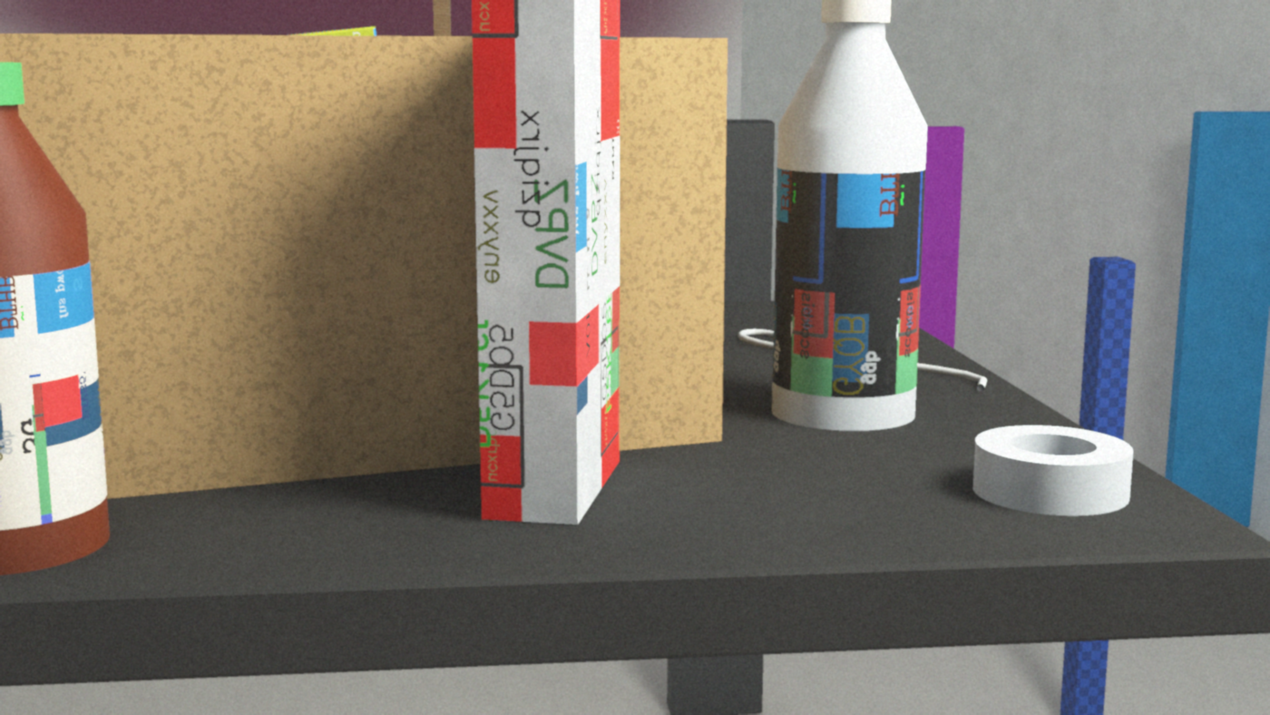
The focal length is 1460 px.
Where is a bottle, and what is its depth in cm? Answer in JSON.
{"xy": [849, 232], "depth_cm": 63.2}
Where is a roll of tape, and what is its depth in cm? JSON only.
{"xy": [1052, 475], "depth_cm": 52.9}
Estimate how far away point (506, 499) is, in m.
0.52
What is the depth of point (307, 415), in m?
0.57
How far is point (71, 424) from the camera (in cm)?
47.5
